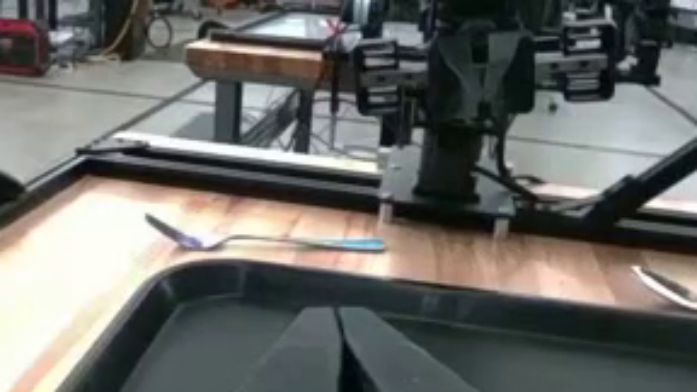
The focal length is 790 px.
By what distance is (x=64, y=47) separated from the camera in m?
5.498

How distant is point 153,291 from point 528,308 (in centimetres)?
25.5

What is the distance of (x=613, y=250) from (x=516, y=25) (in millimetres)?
263

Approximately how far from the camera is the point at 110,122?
13.619 feet

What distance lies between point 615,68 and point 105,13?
5.500 meters

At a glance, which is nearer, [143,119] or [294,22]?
[294,22]

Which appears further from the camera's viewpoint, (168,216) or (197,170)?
(197,170)

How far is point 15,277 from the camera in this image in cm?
54.9

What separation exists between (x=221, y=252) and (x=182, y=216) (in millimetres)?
90

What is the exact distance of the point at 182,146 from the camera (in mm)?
861

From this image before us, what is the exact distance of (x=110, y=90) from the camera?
4840 mm

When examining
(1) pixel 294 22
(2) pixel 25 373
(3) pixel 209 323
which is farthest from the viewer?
(1) pixel 294 22

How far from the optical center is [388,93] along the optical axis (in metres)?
0.608

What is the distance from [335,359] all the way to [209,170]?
0.717 m

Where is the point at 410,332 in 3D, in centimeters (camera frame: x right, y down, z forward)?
(4.0, 9.2, 53.3)

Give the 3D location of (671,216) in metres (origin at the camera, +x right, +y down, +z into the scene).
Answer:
(0.305, 0.020, 0.780)

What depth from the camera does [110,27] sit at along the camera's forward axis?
5614 mm

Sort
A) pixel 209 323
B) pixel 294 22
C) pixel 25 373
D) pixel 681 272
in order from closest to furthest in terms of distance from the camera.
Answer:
pixel 25 373 < pixel 209 323 < pixel 681 272 < pixel 294 22

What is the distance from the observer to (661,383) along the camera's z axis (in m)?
0.501

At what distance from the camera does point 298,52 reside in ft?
5.830

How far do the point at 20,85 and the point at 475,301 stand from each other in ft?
15.893

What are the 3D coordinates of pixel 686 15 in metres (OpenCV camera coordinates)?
(0.680, -0.366, 1.668)

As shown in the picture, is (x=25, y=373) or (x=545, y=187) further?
(x=545, y=187)
